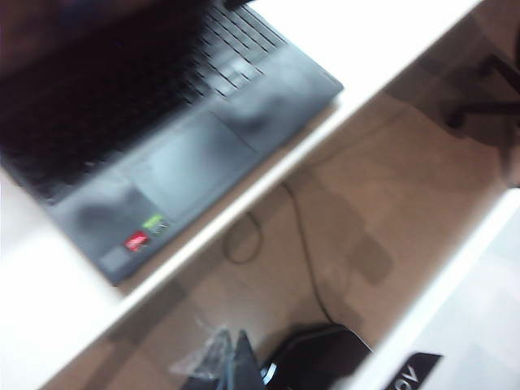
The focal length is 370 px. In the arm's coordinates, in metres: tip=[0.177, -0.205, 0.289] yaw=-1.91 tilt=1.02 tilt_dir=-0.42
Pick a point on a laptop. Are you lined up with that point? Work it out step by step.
Laptop: pixel (141, 106)
Going straight down, the gripper lands at: (214, 382)
Error right in the picture ≈ -0.104 m
Error up in the picture ≈ 0.271 m
Picture right, in the arm's axes = (cos(yaw), sin(yaw)) = (cos(-1.91), sin(-1.91)) = (-0.333, -0.943)
Picture up, in the arm's axes = (-sin(yaw), cos(yaw)) = (0.943, -0.333)
Move = error right * picture right + error up * picture up = -0.104 * (-0.333, -0.943) + 0.271 * (0.943, -0.333) = (0.290, 0.008) m
Target = tip + move = (0.177, -0.205) + (0.290, 0.008) = (0.467, -0.197) m
Distance to move = sqrt(0.290^2 + 0.008^2) = 0.290 m
Lined up (within 0.02 m)? 0.290 >= 0.02, so no
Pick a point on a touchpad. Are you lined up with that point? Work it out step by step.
Touchpad: pixel (188, 172)
Going straight down, the gripper lands at: (214, 382)
Error right in the picture ≈ -0.044 m
Error up in the picture ≈ 0.194 m
Picture right, in the arm's axes = (cos(yaw), sin(yaw)) = (cos(-1.91), sin(-1.91)) = (-0.333, -0.943)
Picture up, in the arm's axes = (-sin(yaw), cos(yaw)) = (0.943, -0.333)
Move = error right * picture right + error up * picture up = -0.044 * (-0.333, -0.943) + 0.194 * (0.943, -0.333) = (0.198, -0.023) m
Target = tip + move = (0.177, -0.205) + (0.198, -0.023) = (0.375, -0.228) m
Distance to move = sqrt(0.198^2 + (-0.023)^2) = 0.199 m
Lined up (within 0.02 m)? 0.199 >= 0.02, so no
